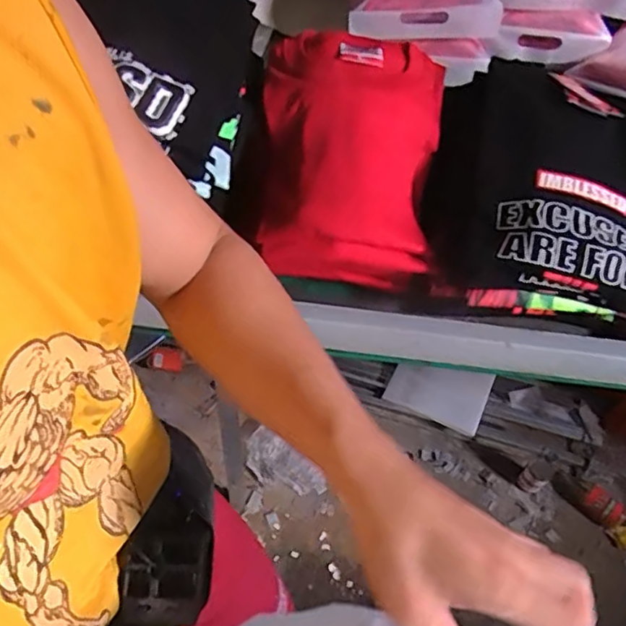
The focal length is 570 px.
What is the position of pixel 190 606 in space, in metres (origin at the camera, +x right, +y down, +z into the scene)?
(-0.089, 0.214, 0.418)

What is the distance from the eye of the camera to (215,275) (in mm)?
410

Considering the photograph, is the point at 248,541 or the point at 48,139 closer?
the point at 48,139

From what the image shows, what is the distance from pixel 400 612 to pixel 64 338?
22.4 centimetres

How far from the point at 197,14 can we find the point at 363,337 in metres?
0.406

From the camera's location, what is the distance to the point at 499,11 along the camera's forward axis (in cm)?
90.5

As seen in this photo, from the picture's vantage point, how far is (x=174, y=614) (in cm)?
41.5

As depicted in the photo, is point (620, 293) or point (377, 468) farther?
point (620, 293)

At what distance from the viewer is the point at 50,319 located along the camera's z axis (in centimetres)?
27.6

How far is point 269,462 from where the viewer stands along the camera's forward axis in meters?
1.441

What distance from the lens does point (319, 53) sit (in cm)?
65.3

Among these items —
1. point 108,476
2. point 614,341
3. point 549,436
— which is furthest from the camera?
point 549,436

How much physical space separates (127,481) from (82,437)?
0.245 ft

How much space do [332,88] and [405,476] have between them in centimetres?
46.2

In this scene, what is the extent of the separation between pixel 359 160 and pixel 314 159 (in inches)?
1.90

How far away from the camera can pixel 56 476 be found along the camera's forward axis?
34.1 cm

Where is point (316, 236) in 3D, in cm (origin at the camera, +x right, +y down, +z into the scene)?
(0.4, -7.9, 59.4)

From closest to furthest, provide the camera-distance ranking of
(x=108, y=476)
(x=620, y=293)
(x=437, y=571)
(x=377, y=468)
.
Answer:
(x=437, y=571), (x=377, y=468), (x=108, y=476), (x=620, y=293)

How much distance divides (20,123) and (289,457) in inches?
50.26

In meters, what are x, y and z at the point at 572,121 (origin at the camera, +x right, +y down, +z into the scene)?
(0.288, -0.212, 0.637)

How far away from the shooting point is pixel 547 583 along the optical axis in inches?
11.98

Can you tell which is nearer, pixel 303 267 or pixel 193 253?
pixel 193 253

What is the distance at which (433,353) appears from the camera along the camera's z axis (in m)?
0.697
